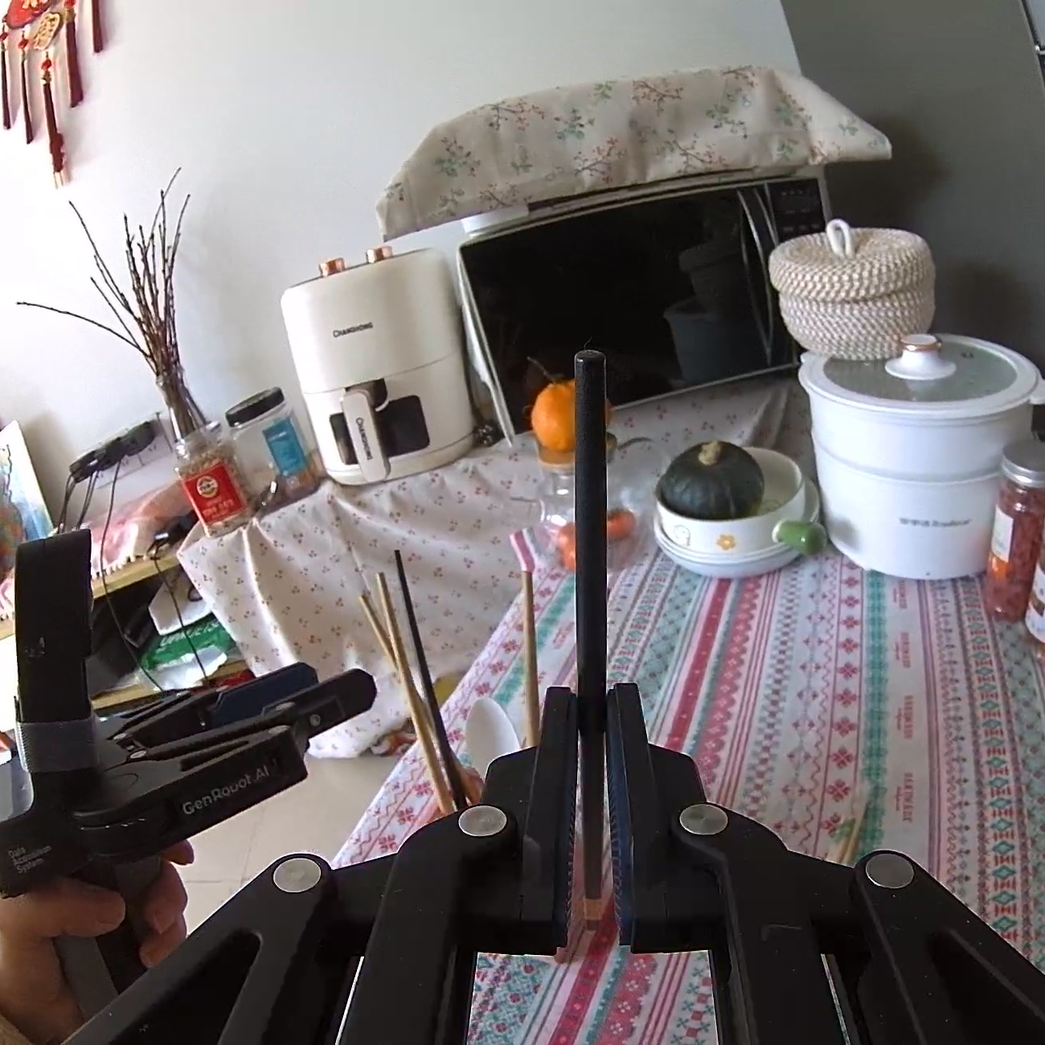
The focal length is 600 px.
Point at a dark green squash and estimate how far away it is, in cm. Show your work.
Location: (711, 481)
Opposite edges: (663, 475), (764, 486)
Size in the image = √((764 − 663)² + (486 − 475)²) = 102 px
Real size ≈ 10.3 cm
Depth = focal length × real size / size in the image = 600 × 10.3 / 102 = 60.6 cm
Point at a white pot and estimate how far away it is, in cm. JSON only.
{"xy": [912, 433], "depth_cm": 42.5}
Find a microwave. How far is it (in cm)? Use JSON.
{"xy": [653, 277], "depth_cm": 66.5}
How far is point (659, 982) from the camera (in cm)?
27.4
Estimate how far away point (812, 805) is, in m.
0.357
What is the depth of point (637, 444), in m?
0.668
